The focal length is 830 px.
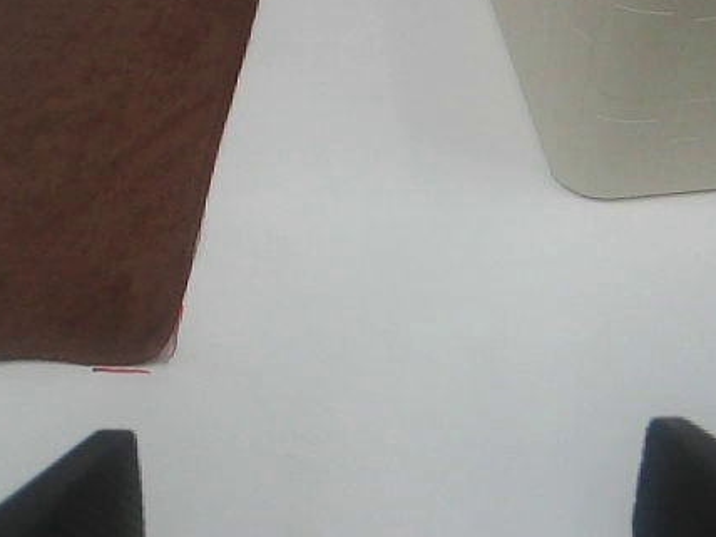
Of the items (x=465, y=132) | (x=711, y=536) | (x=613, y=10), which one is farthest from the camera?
(x=465, y=132)

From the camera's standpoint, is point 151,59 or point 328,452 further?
point 151,59

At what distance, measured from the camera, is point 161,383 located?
0.38 meters

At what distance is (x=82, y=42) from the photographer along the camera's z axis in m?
0.52

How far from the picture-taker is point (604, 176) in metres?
0.42

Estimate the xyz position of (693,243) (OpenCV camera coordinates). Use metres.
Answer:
(0.168, -0.013, 0.415)

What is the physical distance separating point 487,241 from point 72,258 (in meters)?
0.20

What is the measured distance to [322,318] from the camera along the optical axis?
39.5cm

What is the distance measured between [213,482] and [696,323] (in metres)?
0.23

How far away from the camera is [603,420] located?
1.165 feet

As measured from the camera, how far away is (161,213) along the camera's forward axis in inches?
17.02

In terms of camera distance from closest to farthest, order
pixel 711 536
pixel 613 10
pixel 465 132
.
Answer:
pixel 711 536 → pixel 613 10 → pixel 465 132

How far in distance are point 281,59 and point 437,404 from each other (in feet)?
0.84

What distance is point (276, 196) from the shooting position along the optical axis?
1.466ft

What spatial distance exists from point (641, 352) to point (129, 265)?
0.24 m

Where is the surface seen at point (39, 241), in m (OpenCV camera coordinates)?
(-0.157, -0.013, 0.420)

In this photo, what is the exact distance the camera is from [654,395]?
0.36 m

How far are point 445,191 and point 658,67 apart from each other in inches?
5.03

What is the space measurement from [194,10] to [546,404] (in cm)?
34.1

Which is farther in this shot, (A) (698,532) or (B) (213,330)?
(B) (213,330)

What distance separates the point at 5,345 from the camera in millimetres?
385

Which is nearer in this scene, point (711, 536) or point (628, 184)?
point (711, 536)

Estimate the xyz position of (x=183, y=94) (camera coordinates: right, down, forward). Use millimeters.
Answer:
(-101, -101, 491)
